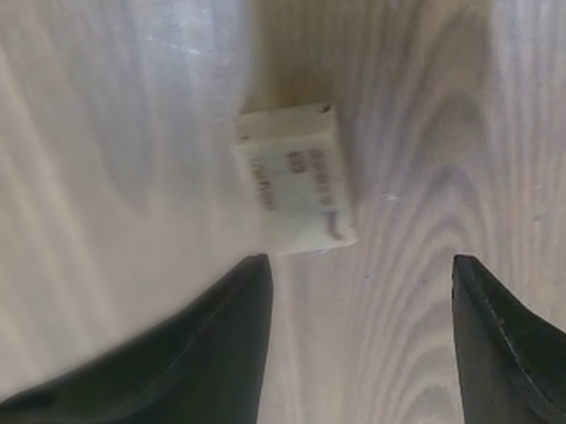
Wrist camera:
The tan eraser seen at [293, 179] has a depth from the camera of 15 cm.
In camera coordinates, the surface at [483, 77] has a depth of 14 cm.
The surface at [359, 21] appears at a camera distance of 13 cm.
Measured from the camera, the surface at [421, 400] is 22 cm away.
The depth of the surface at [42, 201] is 17 cm.
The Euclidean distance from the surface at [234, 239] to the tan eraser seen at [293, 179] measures 4 cm.
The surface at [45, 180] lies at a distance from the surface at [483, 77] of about 10 cm.
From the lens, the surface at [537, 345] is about 9 cm away.
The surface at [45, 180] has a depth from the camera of 17 cm.
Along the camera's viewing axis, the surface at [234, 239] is 18 cm out.
